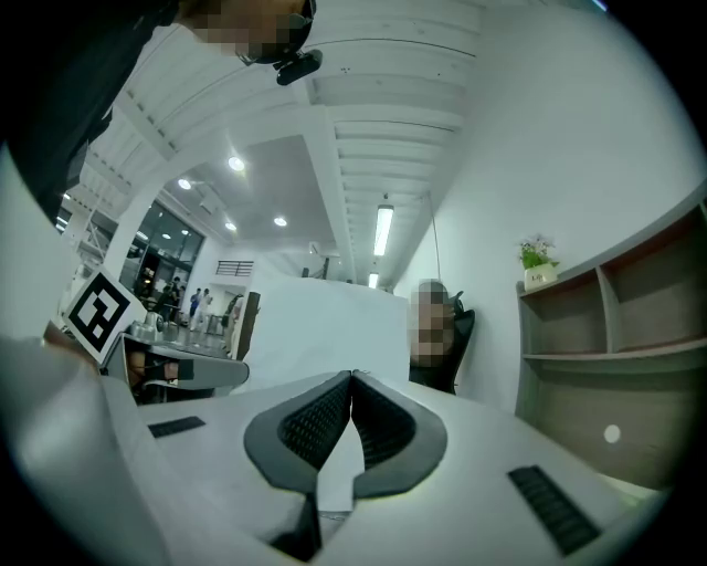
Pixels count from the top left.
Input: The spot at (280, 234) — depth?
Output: Close to 359.9 centimetres.
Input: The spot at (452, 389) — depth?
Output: Close to 74.6 centimetres.
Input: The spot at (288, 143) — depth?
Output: Close to 160.9 centimetres.
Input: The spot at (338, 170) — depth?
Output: Close to 173.9 centimetres.
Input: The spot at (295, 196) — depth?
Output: Close to 250.0 centimetres.
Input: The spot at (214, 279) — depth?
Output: Close to 375.6 centimetres.
